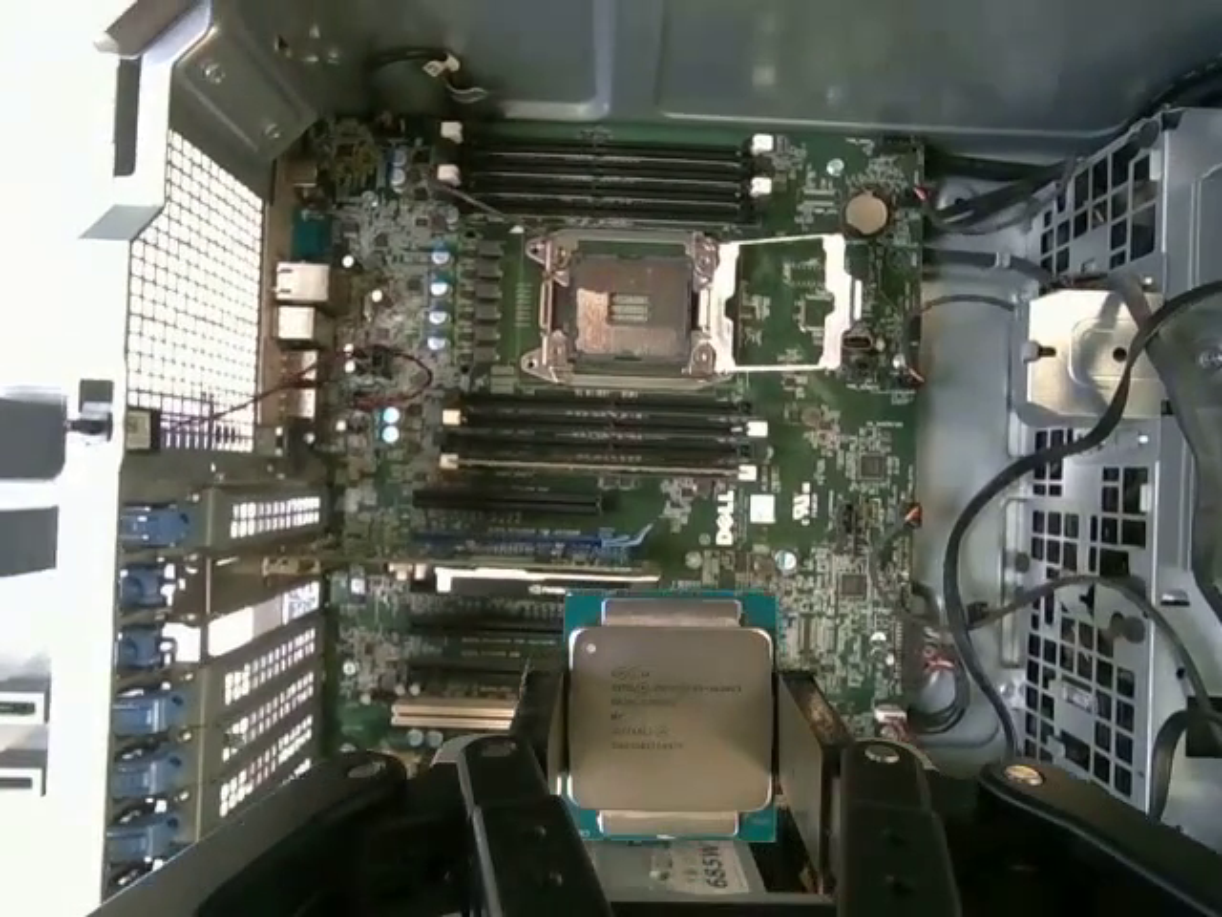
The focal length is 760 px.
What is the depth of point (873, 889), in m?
0.079
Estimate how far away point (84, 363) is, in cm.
21.7
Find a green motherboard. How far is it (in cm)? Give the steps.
Position in the image: (625, 342)
Opposite edges: (331, 437), (913, 447)
Apparent size = √((913 − 331)² + (447 − 437)²) = 582 px
Real size ≈ 28.6 cm
Depth = focal length × real size ÷ apparent size = 760 × 28.6 ÷ 582 = 37.3 cm
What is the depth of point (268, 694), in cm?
30.7
